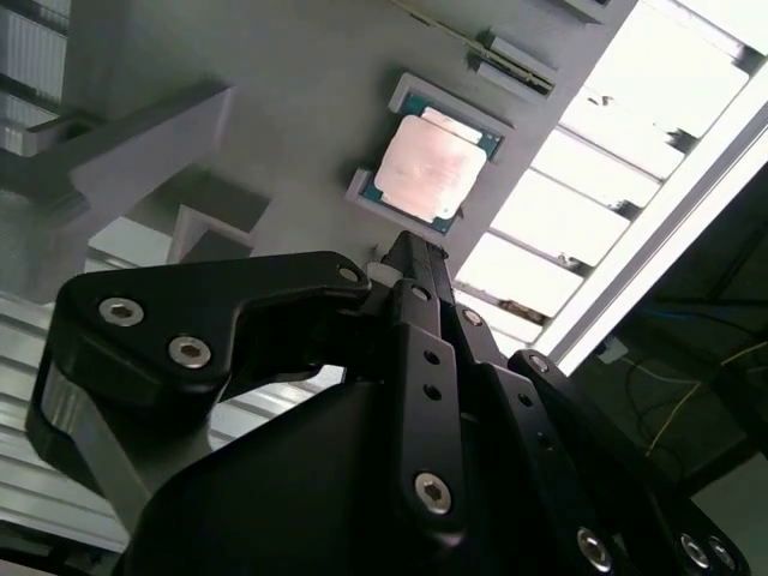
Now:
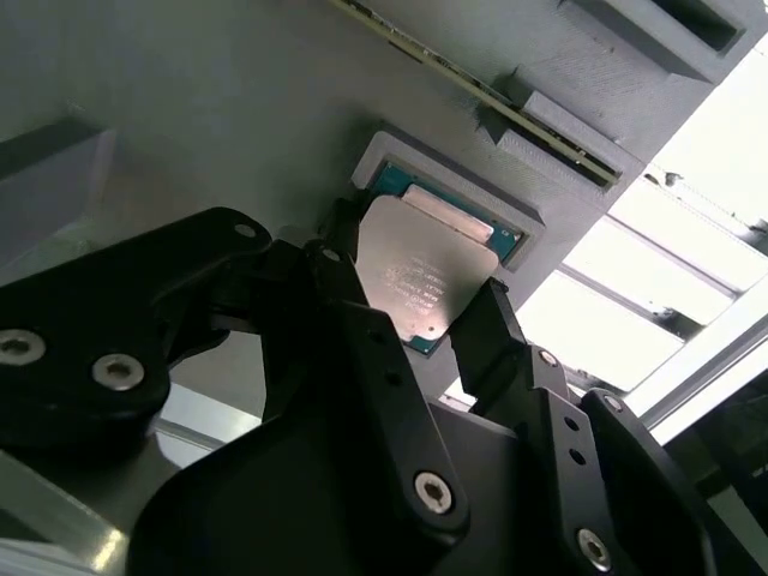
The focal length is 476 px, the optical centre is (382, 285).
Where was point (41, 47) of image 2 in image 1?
[193, 35]
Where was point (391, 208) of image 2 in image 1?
[414, 124]
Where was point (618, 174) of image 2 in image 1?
[553, 85]
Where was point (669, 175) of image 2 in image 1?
[604, 98]
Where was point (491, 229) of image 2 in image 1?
[480, 134]
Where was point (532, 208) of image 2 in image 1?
[505, 117]
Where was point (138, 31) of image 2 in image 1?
[253, 20]
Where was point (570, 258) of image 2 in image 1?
[537, 160]
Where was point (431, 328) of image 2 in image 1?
[445, 209]
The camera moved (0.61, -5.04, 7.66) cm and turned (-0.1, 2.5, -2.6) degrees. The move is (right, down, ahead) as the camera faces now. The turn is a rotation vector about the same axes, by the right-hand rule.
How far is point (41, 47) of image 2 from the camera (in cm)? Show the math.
In image 1: (193, 35)
Lens distortion: small
Without the rotation = (193, 35) rotated by (0.1, -2.5, 2.6) degrees = (180, 20)
Disparity in x = 180 - 41 = 139 px
Pixels from centre = 180 - 382 = -202 px
Depth = (focal length * move right - pixels from centre * move ahead) / disparity = (476 * 0.61 - (-202) * 7.66) / 139 = (290.36 - (-1547.32)) / 139 = 1837.68 / 139 = 13.2 cm
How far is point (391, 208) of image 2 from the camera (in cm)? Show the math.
In image 1: (414, 124)
Lens distortion: small
Without the rotation = (414, 124) rotated by (0.1, -2.5, 2.6) degrees = (400, 125)
Disparity in y = 125 - 208 = -83 px
Pixels from centre = 125 - 285 = -160 px
Depth = (focal length * move down - pixels from centre * move ahead) / disparity = (476 * (-5.04) - (-160) * 7.66) / (-83) = (-2399.04 - (-1225.6)) / (-83) = -1173.44 / (-83) = 14.1 cm
